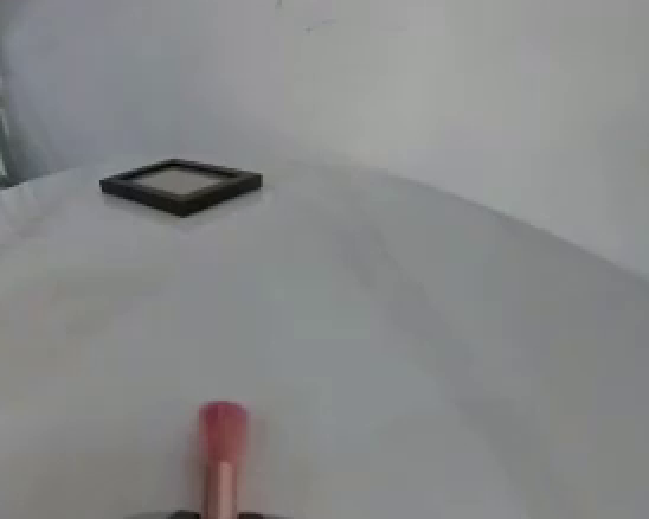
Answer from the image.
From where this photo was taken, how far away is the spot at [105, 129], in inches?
Around 40.7 inches.

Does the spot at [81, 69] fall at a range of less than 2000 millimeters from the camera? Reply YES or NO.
YES.

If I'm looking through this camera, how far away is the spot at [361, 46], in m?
Around 0.473 meters.

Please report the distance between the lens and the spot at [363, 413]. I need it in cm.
Around 15.2 centimeters.

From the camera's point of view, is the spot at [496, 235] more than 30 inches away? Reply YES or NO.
NO.

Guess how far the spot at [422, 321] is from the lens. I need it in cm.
Around 22.0 centimeters.

